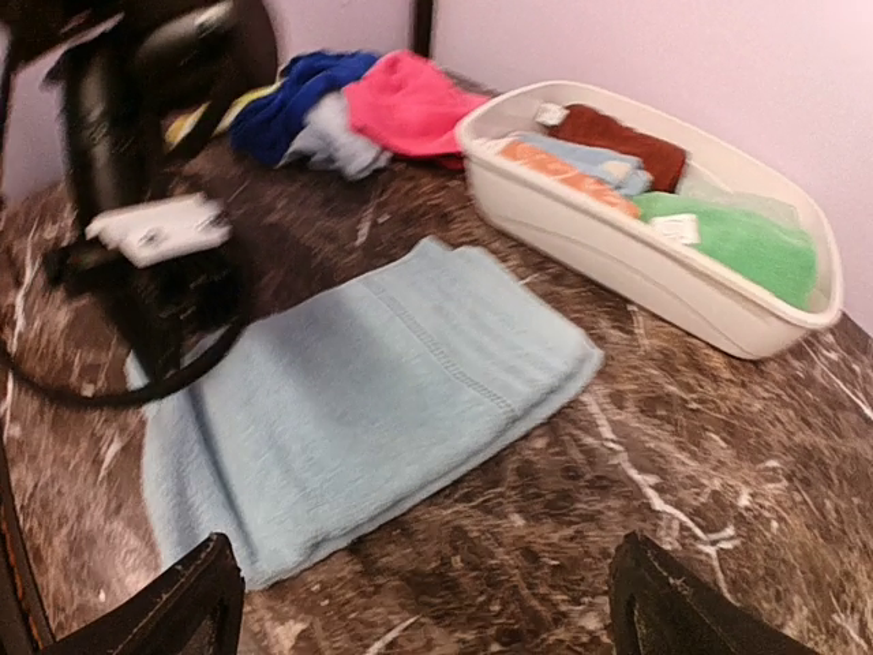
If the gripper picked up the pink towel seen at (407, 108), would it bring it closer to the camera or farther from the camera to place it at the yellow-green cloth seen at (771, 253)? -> closer
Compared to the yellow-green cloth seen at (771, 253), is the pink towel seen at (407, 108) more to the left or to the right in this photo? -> left
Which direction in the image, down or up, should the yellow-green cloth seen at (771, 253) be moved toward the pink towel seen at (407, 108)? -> up
